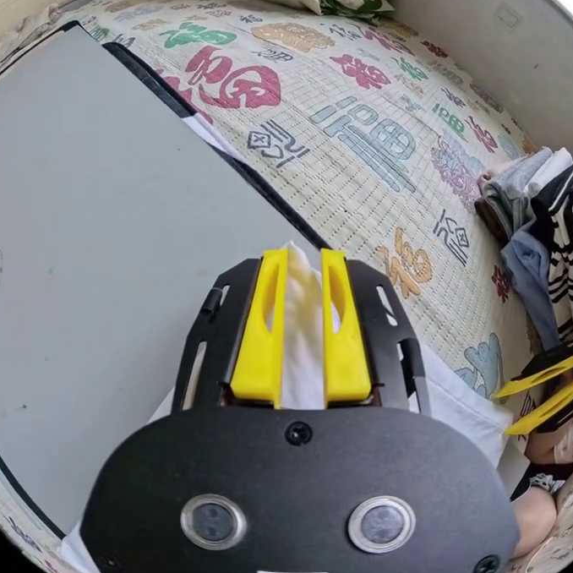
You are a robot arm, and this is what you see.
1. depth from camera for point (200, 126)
~0.27 m.
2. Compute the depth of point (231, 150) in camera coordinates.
~0.27 m.
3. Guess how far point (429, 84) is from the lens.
~0.49 m.
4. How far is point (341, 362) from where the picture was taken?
~0.07 m.
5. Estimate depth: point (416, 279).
~0.29 m.
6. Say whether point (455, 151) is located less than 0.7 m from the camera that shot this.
Yes.
